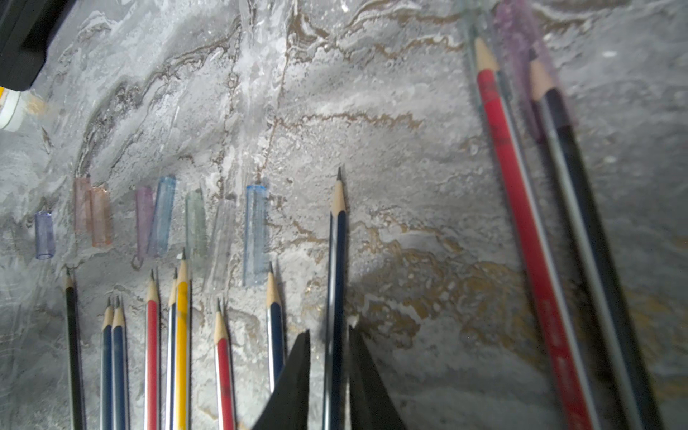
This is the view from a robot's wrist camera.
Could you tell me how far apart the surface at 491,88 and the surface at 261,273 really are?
about 121 millimetres
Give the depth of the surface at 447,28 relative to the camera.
about 96 millimetres
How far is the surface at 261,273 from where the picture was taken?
about 123 millimetres
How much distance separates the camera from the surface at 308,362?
about 84 millimetres
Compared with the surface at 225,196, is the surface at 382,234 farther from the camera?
nope
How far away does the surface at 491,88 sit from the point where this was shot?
about 82 millimetres
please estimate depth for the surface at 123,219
about 188 millimetres
